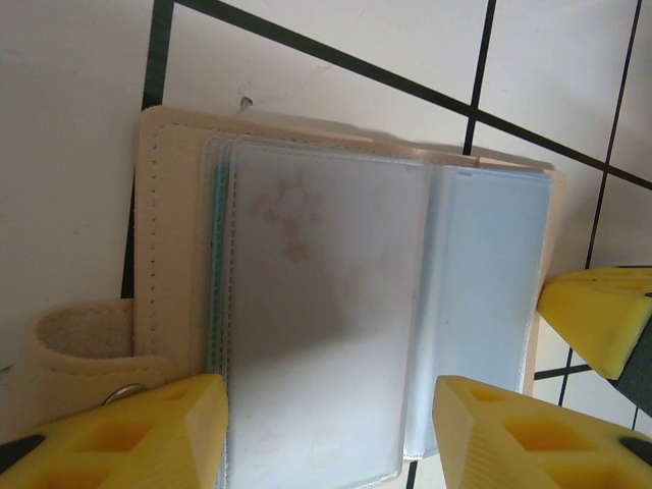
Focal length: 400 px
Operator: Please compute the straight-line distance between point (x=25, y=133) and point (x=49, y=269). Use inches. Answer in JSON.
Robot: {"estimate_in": 1}
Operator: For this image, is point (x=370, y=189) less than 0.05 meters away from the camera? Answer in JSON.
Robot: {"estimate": false}
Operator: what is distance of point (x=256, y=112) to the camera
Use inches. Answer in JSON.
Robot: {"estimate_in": 4}
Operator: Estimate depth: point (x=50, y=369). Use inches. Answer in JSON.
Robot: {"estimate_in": 3}
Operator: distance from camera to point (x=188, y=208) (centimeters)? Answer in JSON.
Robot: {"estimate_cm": 9}
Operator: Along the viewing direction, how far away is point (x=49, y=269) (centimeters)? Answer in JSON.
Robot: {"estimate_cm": 8}
